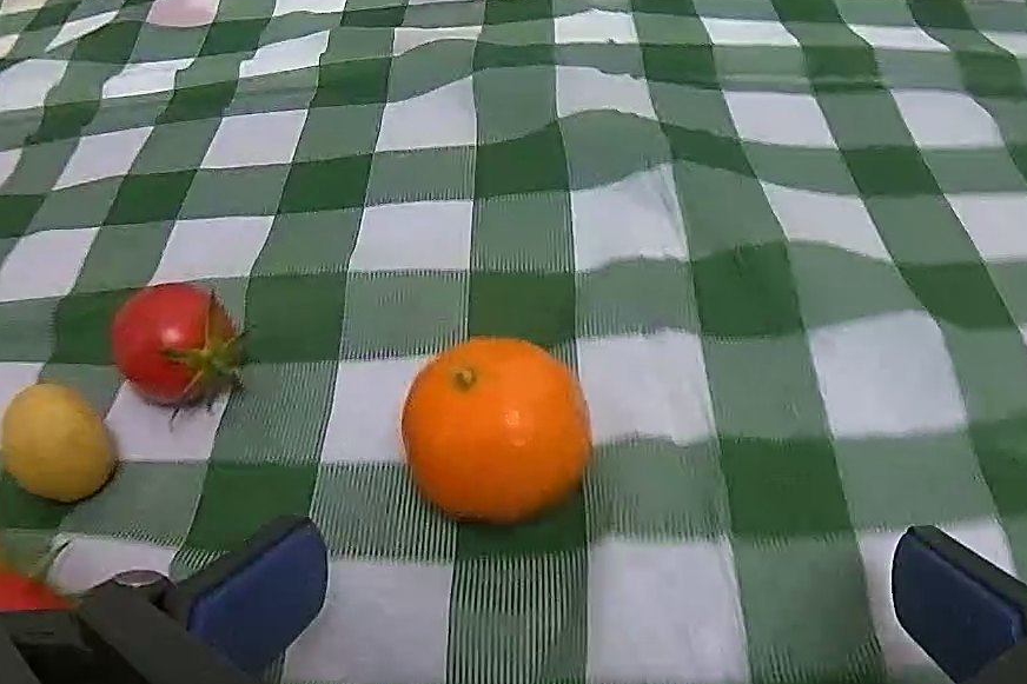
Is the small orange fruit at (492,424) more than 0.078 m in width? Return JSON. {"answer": false}
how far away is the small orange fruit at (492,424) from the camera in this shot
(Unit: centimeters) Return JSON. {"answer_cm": 16.7}
